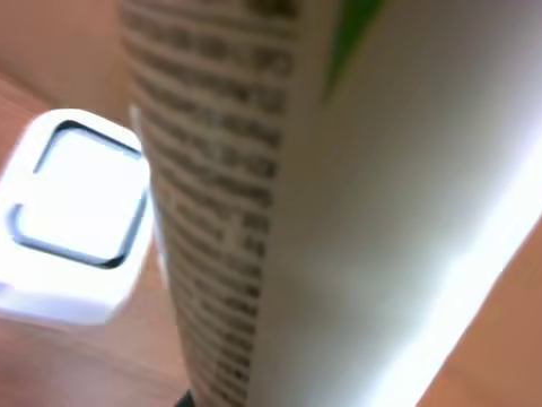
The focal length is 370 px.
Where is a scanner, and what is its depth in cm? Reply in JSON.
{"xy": [66, 221], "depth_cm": 22.2}
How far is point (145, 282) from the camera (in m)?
0.30
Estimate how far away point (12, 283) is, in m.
0.21
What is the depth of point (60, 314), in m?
0.25
